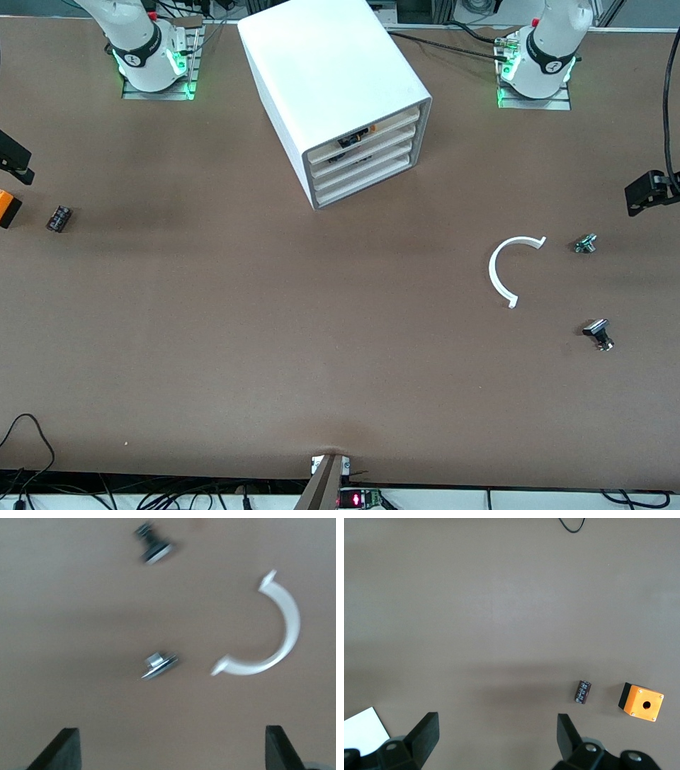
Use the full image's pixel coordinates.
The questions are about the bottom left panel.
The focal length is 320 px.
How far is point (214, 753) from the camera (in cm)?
60.5
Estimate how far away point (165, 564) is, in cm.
55.4
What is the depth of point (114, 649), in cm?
59.0
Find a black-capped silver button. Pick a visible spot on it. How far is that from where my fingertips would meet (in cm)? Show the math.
Where the fingertips would meet: at (174, 734), depth: about 16.4 cm
Black-capped silver button: at (155, 544), depth: about 54.0 cm
Ahead = object depth - fingertip depth = 54.0 - 16.4 = 37.6 cm
Right of the fingertips: about -5.6 cm
Down from the fingertips: about -17.9 cm
Distance = sqrt(ahead^2 + right^2 + down^2) = sqrt(37.6^2 + (-5.6)^2 + (-17.9)^2) = 42.0 cm
